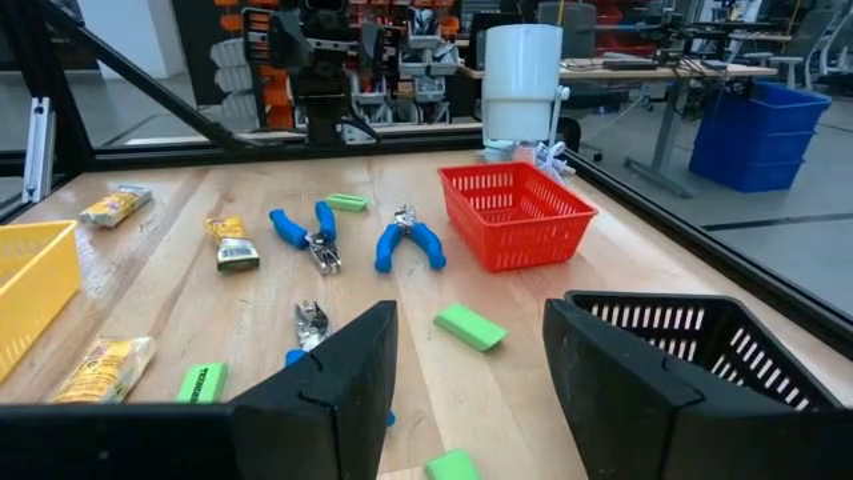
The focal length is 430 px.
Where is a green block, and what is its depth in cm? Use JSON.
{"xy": [469, 327], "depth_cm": 32.4}
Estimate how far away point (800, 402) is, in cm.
22.4
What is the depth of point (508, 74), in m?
0.599
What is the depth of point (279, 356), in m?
0.307
